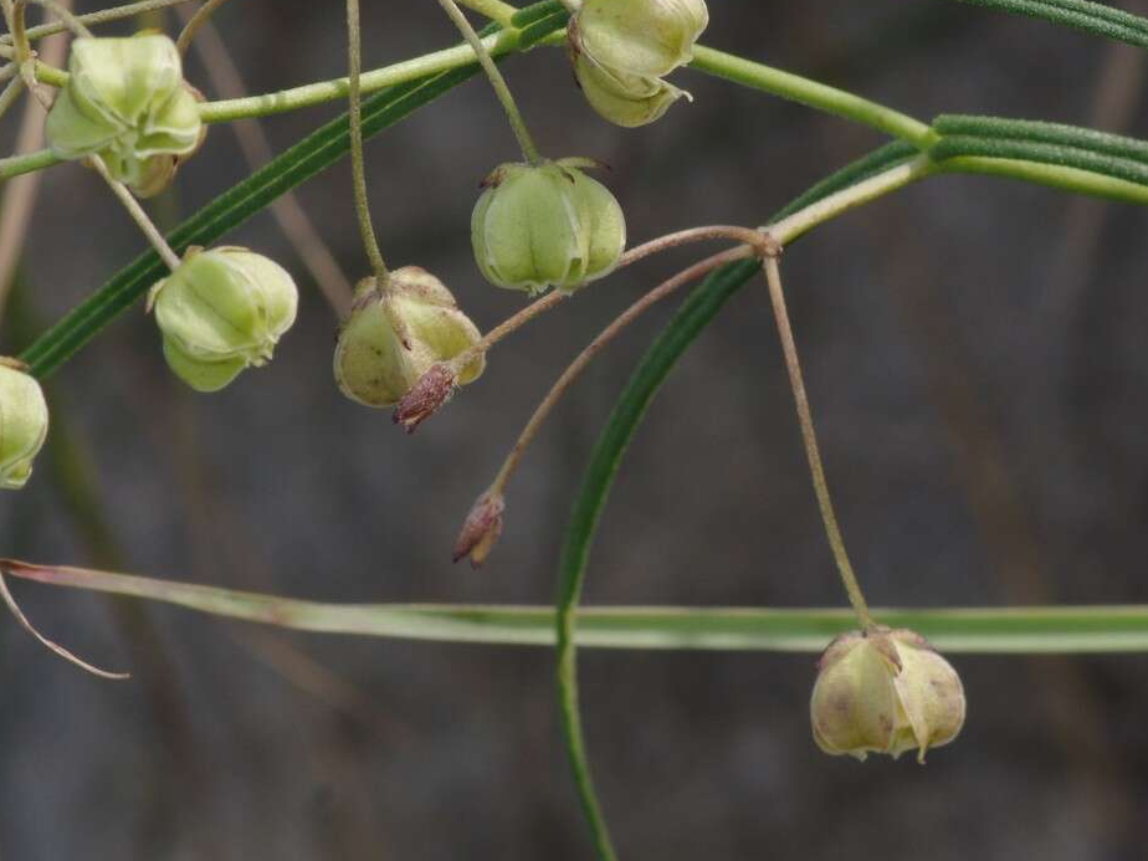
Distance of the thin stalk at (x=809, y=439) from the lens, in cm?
Approximately 15.6 centimeters
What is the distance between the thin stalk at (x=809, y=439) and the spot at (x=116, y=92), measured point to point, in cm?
Approximately 4.2 centimeters
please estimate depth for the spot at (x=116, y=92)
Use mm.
Approximately 140 millimeters
